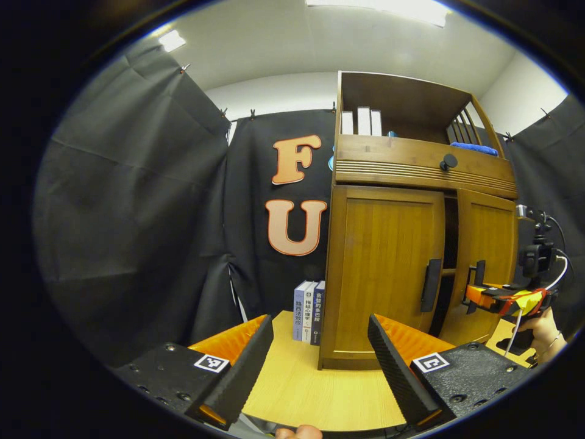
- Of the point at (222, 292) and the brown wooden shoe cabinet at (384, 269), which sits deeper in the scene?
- Comparing the point at (222, 292) with the brown wooden shoe cabinet at (384, 269), the object at greater depth is the point at (222, 292).
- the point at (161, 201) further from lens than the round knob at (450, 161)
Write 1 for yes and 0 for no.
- 1
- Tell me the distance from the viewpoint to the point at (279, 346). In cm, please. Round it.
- The distance between the lens and the point at (279, 346) is 56 centimetres.
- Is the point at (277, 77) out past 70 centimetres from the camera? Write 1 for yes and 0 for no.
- 1
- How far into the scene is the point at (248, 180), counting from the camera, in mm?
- Along the camera's viewing axis, the point at (248, 180) is 1110 millimetres out.
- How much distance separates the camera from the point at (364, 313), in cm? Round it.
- Looking through the camera, the point at (364, 313) is about 39 centimetres away.
